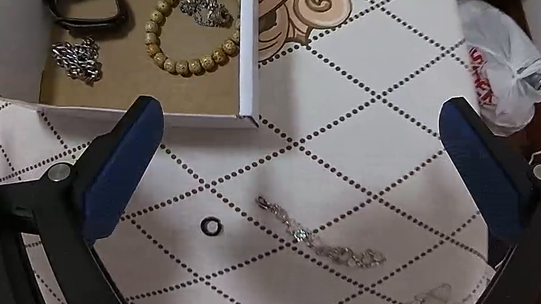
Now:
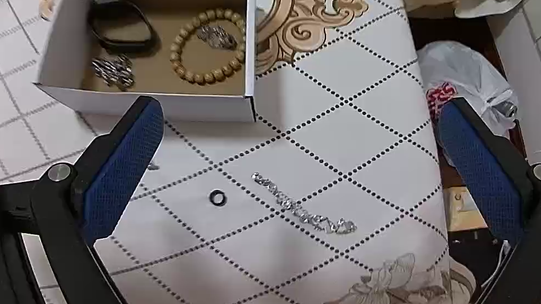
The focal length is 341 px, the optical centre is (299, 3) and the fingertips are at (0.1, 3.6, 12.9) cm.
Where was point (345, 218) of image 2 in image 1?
[372, 248]
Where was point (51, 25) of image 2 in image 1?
out of view
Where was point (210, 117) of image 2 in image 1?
[200, 123]
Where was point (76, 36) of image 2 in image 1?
[30, 15]
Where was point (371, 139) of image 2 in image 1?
[409, 148]
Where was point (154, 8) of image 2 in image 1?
out of view
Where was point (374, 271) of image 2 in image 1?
out of view
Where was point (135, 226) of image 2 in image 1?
[117, 253]
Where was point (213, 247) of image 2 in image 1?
[209, 283]
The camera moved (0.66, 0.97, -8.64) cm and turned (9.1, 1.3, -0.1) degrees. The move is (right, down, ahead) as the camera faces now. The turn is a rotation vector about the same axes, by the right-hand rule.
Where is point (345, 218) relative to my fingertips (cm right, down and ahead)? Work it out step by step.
In image 1: (372, 248)
Lens distortion: too large to triangulate
Depth by eye ≈ 23.5 cm
Right of the camera ≈ 3.7 cm
Down from the camera ≈ 17.4 cm
From the fingertips = (right, down, depth) - fingertips = (3.7, 17.4, 23.5) - (0.1, 3.6, 12.9) = (3.6, 13.8, 10.6) cm
Would the fingertips close on that exact spot? no
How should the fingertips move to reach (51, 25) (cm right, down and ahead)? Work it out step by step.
In image 1: out of view, so can't triangulate
Depth by eye ≈ 23.4 cm
Right of the camera ≈ -21.3 cm
Down from the camera ≈ 1.8 cm
From the fingertips = (right, down, depth) - fingertips = (-21.3, 1.8, 23.4) - (0.1, 3.6, 12.9) = (-21.4, -1.8, 10.5) cm
Would the fingertips close on that exact spot? no
